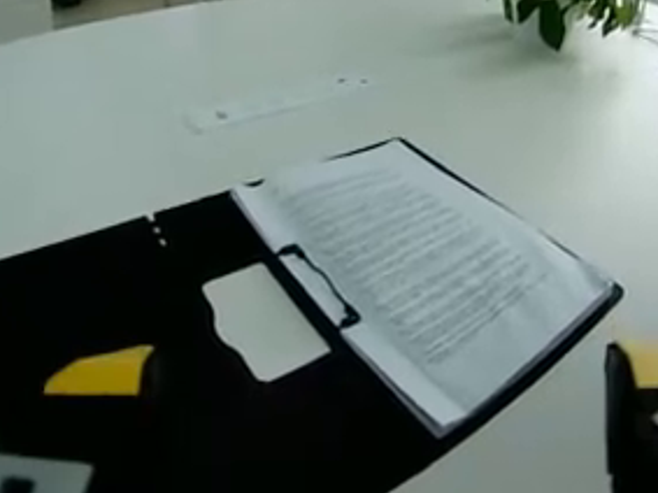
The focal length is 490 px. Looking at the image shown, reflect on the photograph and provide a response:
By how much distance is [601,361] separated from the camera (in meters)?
0.329

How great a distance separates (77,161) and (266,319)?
321 millimetres

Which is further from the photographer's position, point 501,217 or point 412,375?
point 501,217

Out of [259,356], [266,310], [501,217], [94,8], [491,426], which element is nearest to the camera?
[491,426]

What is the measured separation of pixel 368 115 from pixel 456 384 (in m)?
0.409

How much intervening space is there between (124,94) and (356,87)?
1.142ft

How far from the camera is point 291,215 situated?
447mm

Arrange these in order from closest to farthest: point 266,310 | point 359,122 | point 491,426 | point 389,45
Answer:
point 491,426 → point 266,310 → point 359,122 → point 389,45

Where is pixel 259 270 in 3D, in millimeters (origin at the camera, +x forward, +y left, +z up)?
(404, 57, -21)

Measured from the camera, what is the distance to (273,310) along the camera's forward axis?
37.4cm

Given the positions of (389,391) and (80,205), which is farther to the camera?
(80,205)

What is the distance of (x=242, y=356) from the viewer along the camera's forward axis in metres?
0.340

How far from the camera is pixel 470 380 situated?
1.038ft

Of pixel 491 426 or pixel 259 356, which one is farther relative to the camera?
pixel 259 356

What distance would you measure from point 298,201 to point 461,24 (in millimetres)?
752

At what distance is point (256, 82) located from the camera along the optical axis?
690mm

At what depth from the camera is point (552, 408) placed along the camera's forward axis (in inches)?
11.96

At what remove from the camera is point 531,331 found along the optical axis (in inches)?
13.45

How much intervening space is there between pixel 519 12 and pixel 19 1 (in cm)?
211.0

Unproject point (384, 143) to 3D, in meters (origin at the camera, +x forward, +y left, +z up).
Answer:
(0.567, -0.066, 0.122)

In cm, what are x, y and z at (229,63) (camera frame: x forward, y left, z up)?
(74.1, 16.7, 28.7)

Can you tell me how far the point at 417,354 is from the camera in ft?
1.097

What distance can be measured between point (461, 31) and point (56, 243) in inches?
34.71
